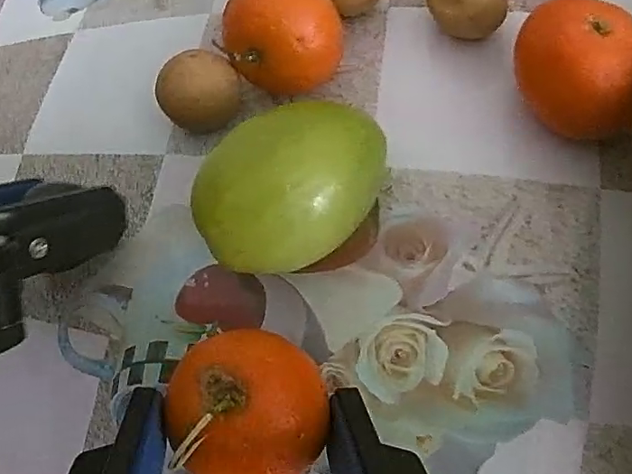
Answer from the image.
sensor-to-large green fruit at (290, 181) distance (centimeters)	12.3
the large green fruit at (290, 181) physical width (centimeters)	5.1
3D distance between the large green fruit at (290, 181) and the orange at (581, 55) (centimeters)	7.9
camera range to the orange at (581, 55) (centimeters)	10.8
